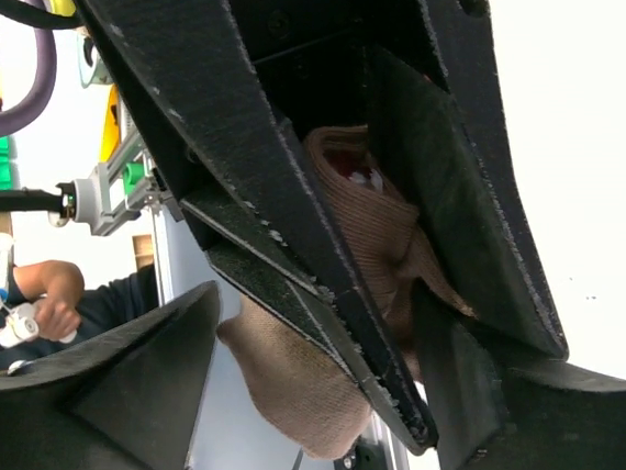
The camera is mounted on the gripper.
[request] What's the 3D distance the spot at pixel column 125, row 71 to the spot at pixel column 480, row 456? (Unit: centimetres)
[reply] 9.8 cm.
[request] camera to the spot at pixel column 125, row 71 distance pls
(Unit: centimetres)
[reply] 8.5 cm.
[request] What's the 3D distance the spot at pixel column 611, row 134 to the spot at pixel column 595, row 331? (Unit: centimetres)
[reply] 12.1 cm.
[request] How much is the distance from the spot at pixel column 523, row 256 to the spot at pixel column 498, row 315? (Unit: centimetres)
[reply] 2.0 cm.
[request] Check whether the distance from the camera to the spot at pixel column 595, row 331 exceeds 40 cm.
[reply] No.
[request] I need to know if the spot at pixel column 611, row 134 is closer than 17 cm to the camera.
[reply] No.
